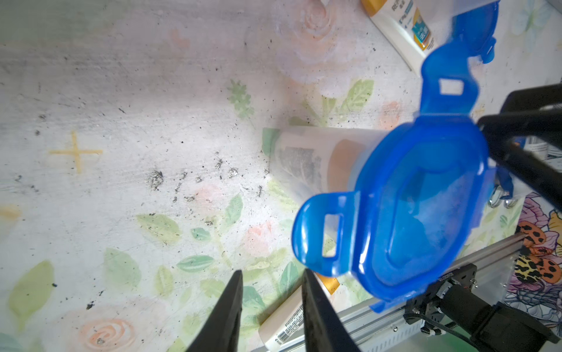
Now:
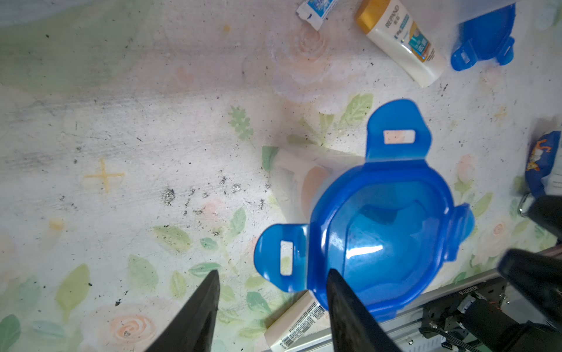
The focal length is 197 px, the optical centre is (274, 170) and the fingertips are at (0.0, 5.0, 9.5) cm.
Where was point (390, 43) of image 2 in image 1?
[394, 28]
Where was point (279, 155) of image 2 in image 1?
[282, 138]
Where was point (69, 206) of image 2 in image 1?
[27, 188]
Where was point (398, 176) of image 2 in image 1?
[446, 133]
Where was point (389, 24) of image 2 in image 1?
[395, 7]
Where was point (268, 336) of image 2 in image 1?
[262, 332]
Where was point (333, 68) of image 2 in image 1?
[337, 49]
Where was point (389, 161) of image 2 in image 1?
[439, 116]
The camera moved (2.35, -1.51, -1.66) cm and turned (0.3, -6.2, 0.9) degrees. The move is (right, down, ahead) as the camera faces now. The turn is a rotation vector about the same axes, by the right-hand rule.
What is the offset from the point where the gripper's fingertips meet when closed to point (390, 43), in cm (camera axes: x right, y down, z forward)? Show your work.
In image 1: (394, 28)
Lens distortion: small
With the camera's turn undone = (394, 28) rotated by (-0.3, 6.2, -0.9) degrees = (422, 17)
Disparity in x = 422 - 390 = 32 px
Pixels from centre = 422 - 274 = 148 px
Depth = (focal length * move right - pixels from centre * move ahead) / disparity = (197 * 2.35 - 148 * (-1.66)) / 32 = (462.95 - (-245.68)) / 32 = 708.63 / 32 = 22.1 cm
Right of the camera ≈ 13.0 cm
Down from the camera ≈ -13.3 cm
Offset = (right, down, depth) - fingertips = (13.0, -13.3, 22.1) - (0.0, 5.0, 9.5) = (13.0, -18.3, 12.6) cm
Between the fingers? no
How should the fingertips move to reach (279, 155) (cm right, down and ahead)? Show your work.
In image 1: (282, 138)
Lens distortion: small
With the camera's turn undone = (282, 138) rotated by (-0.3, 6.2, -0.9) degrees = (303, 138)
Disparity in x = 303 - 279 = 24 px
Pixels from centre = 303 - 274 = 29 px
Depth = (focal length * move right - pixels from centre * move ahead) / disparity = (197 * 2.35 - 29 * (-1.66)) / 24 = (462.95 - (-48.14)) / 24 = 511.09 / 24 = 21.3 cm
Right of the camera = (x - centre x) * depth / focal length = (279 - 274) * 21.3 / 197 = 0.5 cm
Down from the camera = (y - centre y) * depth / focal length = (155 - 170) * 21.3 / 197 = -1.6 cm
Offset = (right, down, depth) - fingertips = (0.5, -1.6, 21.3) - (0.0, 5.0, 9.5) = (0.5, -6.6, 11.8) cm
Between the fingers? no
